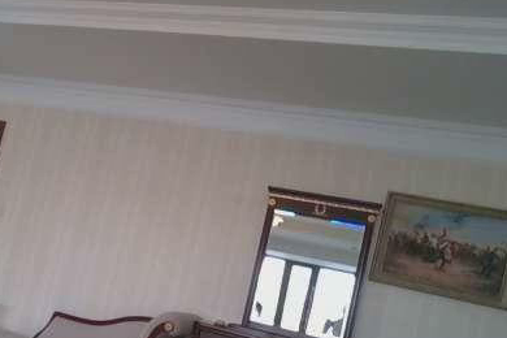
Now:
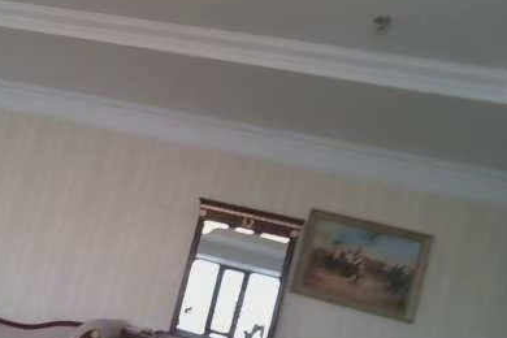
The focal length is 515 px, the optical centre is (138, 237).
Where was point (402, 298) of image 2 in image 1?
[496, 283]
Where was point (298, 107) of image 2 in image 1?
[371, 85]
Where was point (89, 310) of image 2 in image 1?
[159, 304]
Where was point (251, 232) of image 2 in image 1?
[324, 219]
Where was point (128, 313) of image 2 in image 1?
[199, 307]
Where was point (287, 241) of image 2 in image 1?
[364, 226]
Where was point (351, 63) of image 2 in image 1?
[430, 31]
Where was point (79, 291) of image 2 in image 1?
[149, 287]
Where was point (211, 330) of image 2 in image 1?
[283, 322]
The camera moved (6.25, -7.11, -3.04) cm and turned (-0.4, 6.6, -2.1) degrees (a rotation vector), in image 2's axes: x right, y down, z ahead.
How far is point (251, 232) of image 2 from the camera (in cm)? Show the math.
Match in image 1: (324, 219)
Lens distortion: small
With the camera's turn undone = (324, 219) rotated by (0.4, -6.6, 2.1) degrees = (260, 222)
Disparity in y = 222 - 232 = -10 px
Pixels from centre = 222 - 237 = -15 px
Depth = (focal length * move down - pixels from centre * move ahead) / disparity = (515 * (-7.11) - (-15) * (-3.04)) / (-10) = (-3661.65 - 45.6) / (-10) = -3707.25 / (-10) = 370.7 cm
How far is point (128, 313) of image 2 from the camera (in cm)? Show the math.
Match in image 1: (199, 307)
Lens distortion: small
With the camera's turn undone = (199, 307) rotated by (0.4, -6.6, 2.1) degrees = (137, 304)
Disparity in x = 137 - 128 = 9 px, too small to triangulate
Estimated depth: about 379.2 cm
